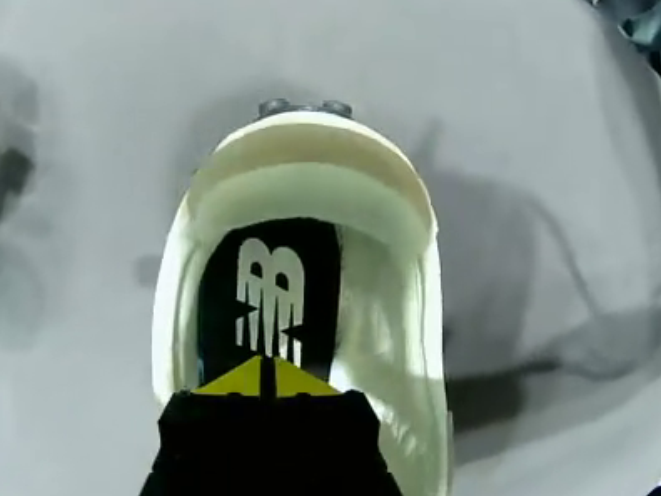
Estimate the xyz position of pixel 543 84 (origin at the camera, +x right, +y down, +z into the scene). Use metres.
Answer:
(0.153, -0.109, 0.195)

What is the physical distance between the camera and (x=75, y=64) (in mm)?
146

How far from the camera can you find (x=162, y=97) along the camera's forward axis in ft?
0.520

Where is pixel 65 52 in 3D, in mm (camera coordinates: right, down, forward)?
(-156, -118, 144)

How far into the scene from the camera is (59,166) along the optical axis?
0.151 meters

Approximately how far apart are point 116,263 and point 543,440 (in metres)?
0.339

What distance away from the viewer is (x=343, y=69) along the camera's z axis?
17.3 centimetres

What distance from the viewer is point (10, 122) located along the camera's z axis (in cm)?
14.1

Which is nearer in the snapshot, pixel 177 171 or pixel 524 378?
pixel 177 171

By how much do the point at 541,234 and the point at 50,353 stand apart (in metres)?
0.318

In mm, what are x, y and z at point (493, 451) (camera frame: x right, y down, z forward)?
(128, 153, 215)

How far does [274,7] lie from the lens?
0.536 ft

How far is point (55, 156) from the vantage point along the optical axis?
0.150 m

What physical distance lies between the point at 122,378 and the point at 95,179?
0.374ft

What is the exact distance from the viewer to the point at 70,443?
164 mm

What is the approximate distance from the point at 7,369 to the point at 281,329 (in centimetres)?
20.0

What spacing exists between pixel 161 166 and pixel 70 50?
0.103 metres

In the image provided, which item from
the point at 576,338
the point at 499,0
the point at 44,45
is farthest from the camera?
the point at 576,338

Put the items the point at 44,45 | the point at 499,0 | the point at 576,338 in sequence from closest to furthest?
the point at 44,45
the point at 499,0
the point at 576,338

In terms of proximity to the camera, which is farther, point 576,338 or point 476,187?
point 576,338

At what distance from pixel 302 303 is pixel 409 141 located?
0.103m

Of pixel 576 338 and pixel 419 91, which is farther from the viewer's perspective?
pixel 576 338

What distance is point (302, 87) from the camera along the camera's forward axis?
0.559 feet
